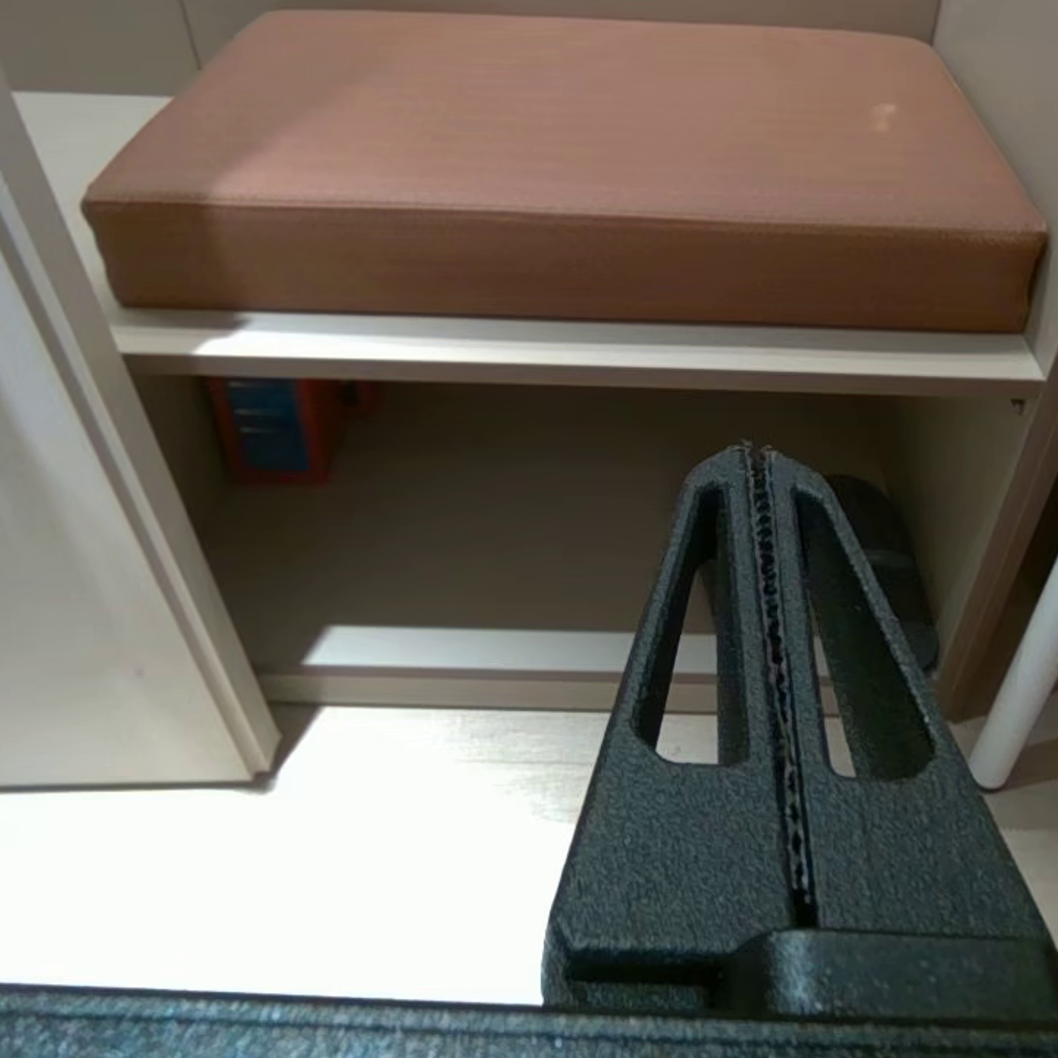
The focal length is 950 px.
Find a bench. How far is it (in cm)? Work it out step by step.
Location: (569, 178)
Edges: (115, 155), (1018, 183)
Size in pixels = √((1018 - 115)² + (183 - 155)²) = 903 px
Actual size ≈ 68.3 cm
Distance = focal length × actual size / size in pixels = 950 × 68.3 / 903 = 71.9 cm
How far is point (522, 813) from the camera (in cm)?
90.5
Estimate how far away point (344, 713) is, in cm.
97.7
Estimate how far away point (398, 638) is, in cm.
97.8
